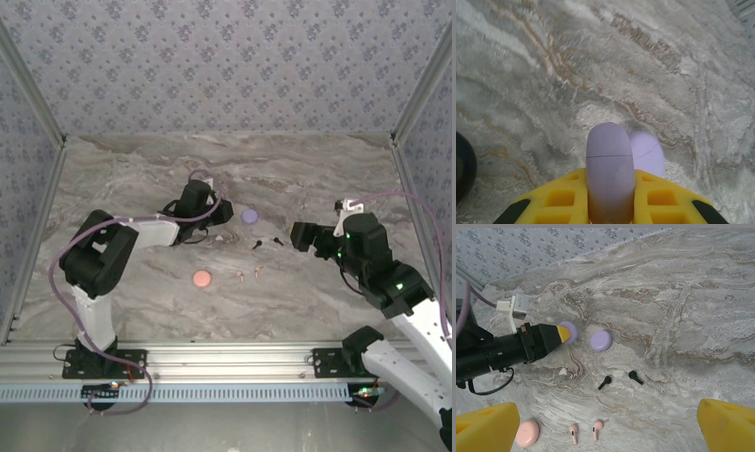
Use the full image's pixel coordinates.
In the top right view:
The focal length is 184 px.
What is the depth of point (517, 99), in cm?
12.6
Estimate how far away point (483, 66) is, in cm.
11.9
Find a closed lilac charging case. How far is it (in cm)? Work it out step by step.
Location: (610, 168)
Edge pixels: (586, 173), (634, 173)
Apparent span = 634 - 586 = 48 px
Real span ~ 1.8 cm
Depth = focal length * real span / apparent span = 184 * 1.8 / 48 = 6.9 cm
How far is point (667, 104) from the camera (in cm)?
22.4
